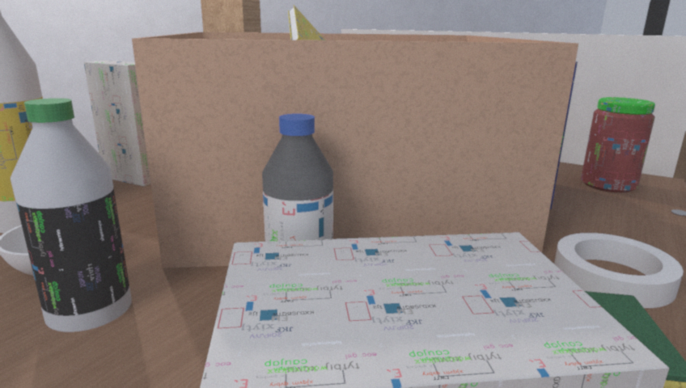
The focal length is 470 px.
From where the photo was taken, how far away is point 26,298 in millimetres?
419

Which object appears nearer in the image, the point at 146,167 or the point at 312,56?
the point at 312,56

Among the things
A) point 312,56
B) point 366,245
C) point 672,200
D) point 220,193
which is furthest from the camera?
point 672,200

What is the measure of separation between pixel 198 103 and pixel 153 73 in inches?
1.76

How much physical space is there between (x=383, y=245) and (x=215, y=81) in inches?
8.15

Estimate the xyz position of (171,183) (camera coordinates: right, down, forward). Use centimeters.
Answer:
(-16.2, -1.0, 44.5)

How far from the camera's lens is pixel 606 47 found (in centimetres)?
99.2

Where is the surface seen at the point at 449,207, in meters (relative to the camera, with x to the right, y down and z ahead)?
(0.109, 0.014, 0.481)

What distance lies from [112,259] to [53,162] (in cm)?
8.9

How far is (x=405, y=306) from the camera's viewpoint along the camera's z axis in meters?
0.291

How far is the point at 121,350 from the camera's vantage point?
13.97 inches

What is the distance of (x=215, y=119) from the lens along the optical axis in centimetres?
42.9

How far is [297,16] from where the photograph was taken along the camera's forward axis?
54.1 cm

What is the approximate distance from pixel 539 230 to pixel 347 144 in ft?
0.749

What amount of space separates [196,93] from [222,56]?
0.041 meters

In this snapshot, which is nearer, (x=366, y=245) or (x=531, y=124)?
(x=366, y=245)

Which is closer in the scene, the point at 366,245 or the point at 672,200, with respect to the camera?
the point at 366,245

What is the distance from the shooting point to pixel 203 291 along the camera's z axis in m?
0.434

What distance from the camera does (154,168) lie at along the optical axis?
439mm

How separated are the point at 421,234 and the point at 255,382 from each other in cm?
29.3

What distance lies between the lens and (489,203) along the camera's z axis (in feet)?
1.588

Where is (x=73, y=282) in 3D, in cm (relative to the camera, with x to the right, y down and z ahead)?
(-20.8, 6.8, 36.2)

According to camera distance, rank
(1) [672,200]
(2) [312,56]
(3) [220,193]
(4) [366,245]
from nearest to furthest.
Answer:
(4) [366,245]
(2) [312,56]
(3) [220,193]
(1) [672,200]
